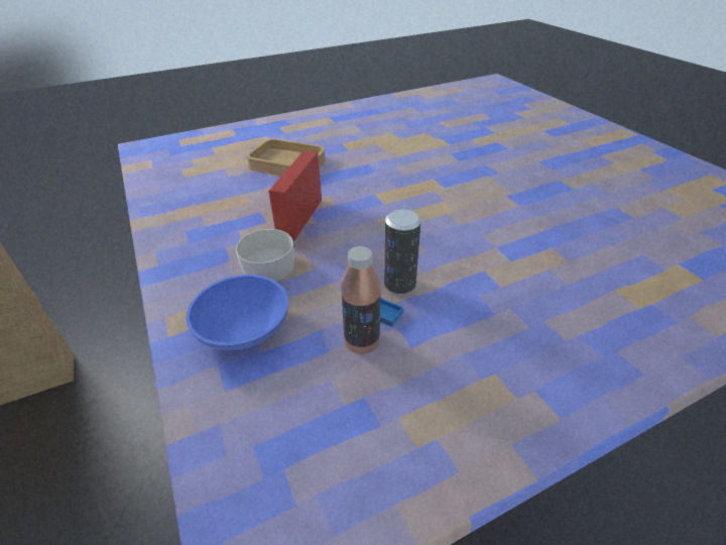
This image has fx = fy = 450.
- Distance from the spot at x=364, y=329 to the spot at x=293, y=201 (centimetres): 32.1
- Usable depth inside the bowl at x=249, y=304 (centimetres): 3.5
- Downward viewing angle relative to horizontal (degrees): 40
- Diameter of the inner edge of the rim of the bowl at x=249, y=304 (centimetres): 13.7
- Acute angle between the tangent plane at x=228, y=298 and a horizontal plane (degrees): 40
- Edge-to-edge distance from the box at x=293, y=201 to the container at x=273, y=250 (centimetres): 2.4
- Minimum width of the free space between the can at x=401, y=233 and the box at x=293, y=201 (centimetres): 20.1
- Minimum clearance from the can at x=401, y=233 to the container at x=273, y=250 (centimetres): 16.0
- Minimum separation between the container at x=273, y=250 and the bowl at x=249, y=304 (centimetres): 2.4
